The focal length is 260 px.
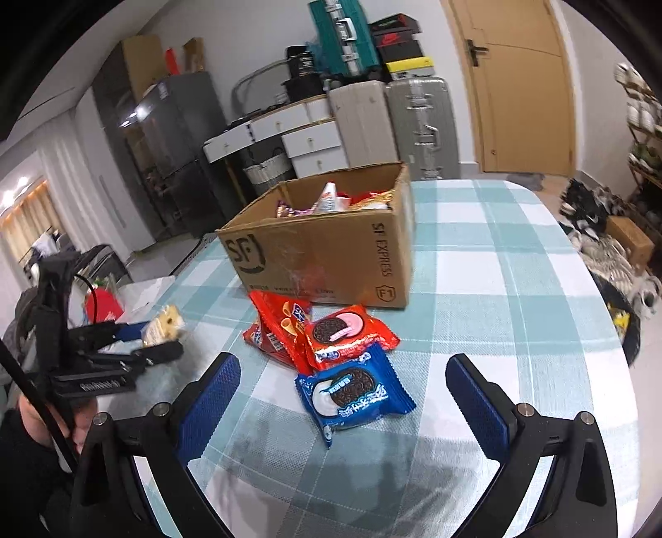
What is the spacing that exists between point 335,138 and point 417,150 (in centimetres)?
49.5

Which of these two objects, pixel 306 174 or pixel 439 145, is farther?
pixel 306 174

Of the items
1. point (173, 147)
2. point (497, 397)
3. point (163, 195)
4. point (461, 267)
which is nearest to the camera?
point (497, 397)

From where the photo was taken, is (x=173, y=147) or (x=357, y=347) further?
(x=173, y=147)

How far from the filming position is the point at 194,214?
197.2cm

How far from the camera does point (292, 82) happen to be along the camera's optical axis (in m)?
1.186

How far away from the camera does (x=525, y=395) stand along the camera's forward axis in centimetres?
15.2

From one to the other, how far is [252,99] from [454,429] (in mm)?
2313

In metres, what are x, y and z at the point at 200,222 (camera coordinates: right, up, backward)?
(-1.307, 0.588, -2.013)

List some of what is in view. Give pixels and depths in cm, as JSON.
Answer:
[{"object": "red cookie pack", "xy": [344, 335], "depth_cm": 21.4}, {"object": "blue cookie pack", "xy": [356, 393], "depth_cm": 16.9}]

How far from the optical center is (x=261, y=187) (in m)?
1.684

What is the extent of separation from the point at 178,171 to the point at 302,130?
3.932 ft

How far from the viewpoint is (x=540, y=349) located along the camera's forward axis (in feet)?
0.575

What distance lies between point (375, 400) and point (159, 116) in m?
2.399

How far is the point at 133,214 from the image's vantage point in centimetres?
215.8

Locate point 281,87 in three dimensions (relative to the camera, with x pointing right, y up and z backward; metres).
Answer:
(-0.474, 1.540, -1.476)

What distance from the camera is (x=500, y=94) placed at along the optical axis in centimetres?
122.0

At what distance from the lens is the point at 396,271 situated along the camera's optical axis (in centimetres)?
22.4
